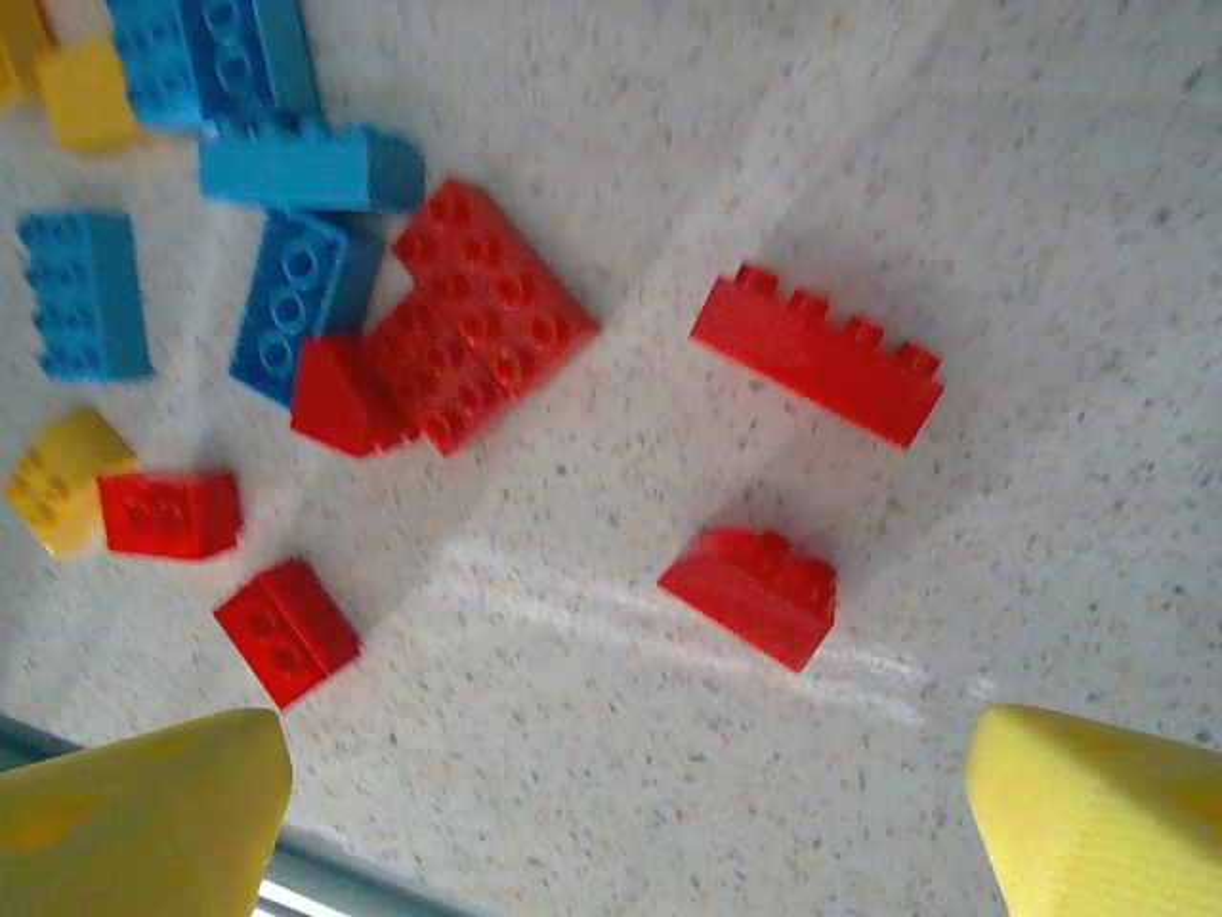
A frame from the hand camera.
Prompt: Scanning upward from the bottom edge of the image, which of the shorter red brick near (751, 593) or the long red brick near (818, 354) do you hit first?
Response: The shorter red brick

Prompt: From the camera's view, which side of the shorter red brick near (751, 593) should you push, left or right, to slide it toward the small red brick near (287, 627)?
Response: Right

Prompt: Which has fewer pixel columns between it and the image's left edge: the yellow brick near (67, 474) or the shorter red brick near (751, 593)?
Response: The yellow brick

Prompt: If the wrist camera were aimed at the yellow brick near (67, 474), which way should it pan to aim at the long red brick near (818, 354), left or right?
Response: Right

Prompt: If a laser pointer held at the long red brick near (818, 354) put its dot on the small red brick near (287, 627), in which direction across the image was it shining, left or right?
Response: Left

